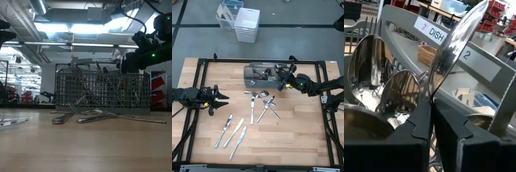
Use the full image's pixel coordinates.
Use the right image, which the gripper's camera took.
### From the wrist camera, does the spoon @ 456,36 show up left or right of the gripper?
right

